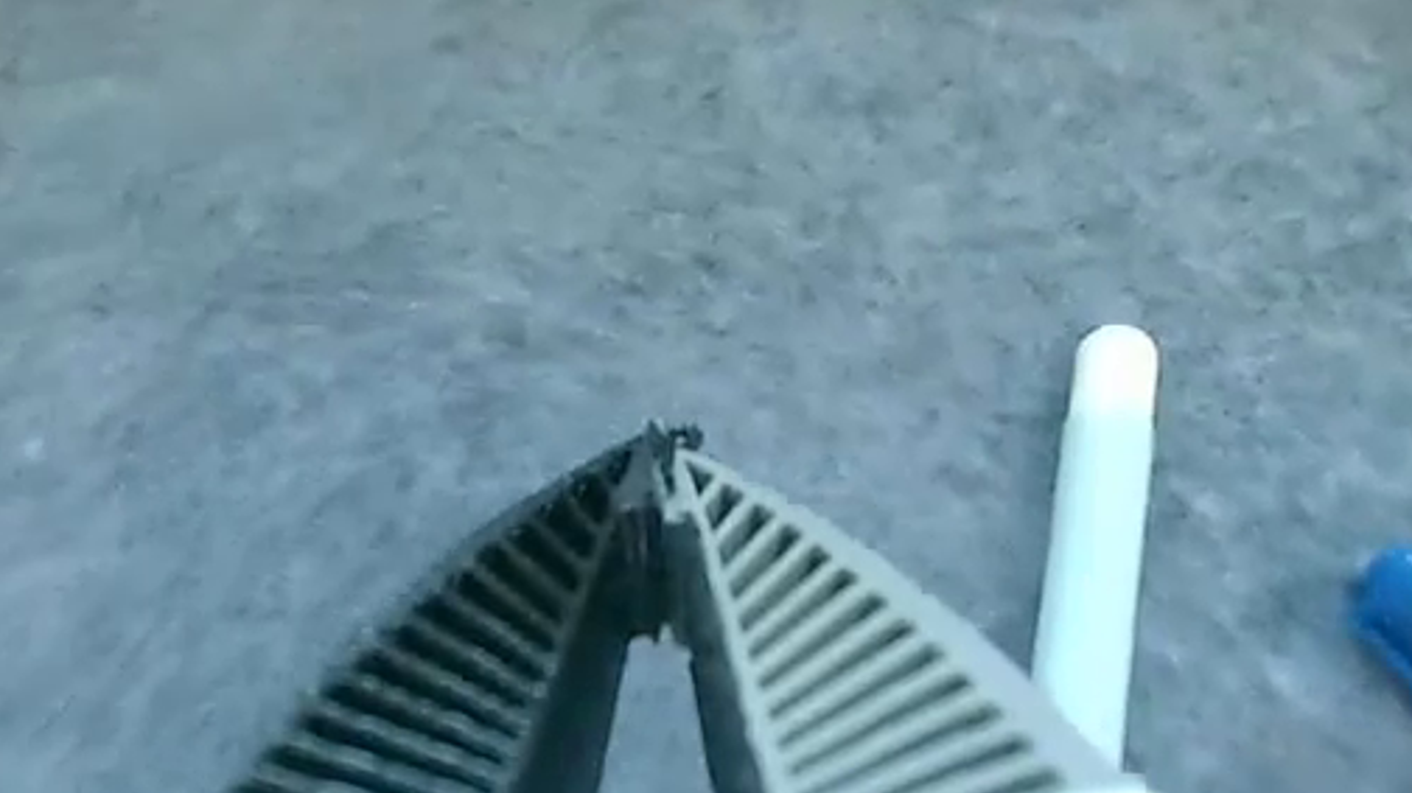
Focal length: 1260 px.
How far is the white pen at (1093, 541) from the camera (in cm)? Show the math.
Actual span ≈ 1.2 cm
Endpoints: (1051, 537), (1140, 546)
Apparent span = √((1140 − 1051)² + (546 − 537)²) = 89 px
Depth = focal length × actual span / apparent span = 1260 × 1.2 / 89 = 17.0 cm
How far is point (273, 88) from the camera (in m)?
0.265
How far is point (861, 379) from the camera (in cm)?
20.0
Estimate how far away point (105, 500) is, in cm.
22.6
